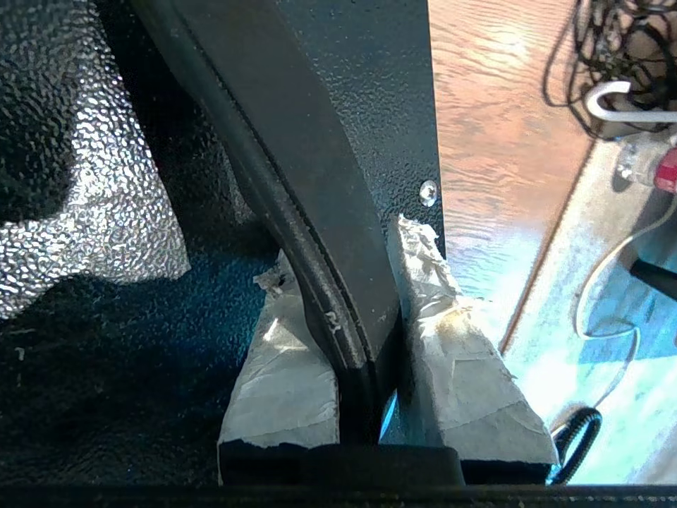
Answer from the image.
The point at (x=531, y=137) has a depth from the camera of 0.624 meters.
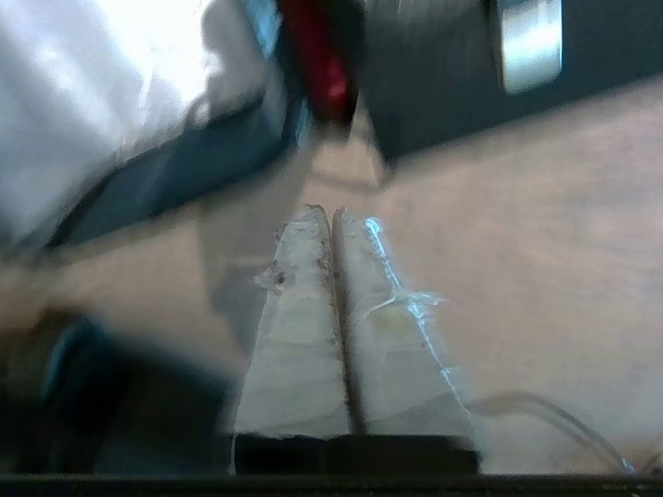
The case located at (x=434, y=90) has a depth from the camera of 0.209 meters.
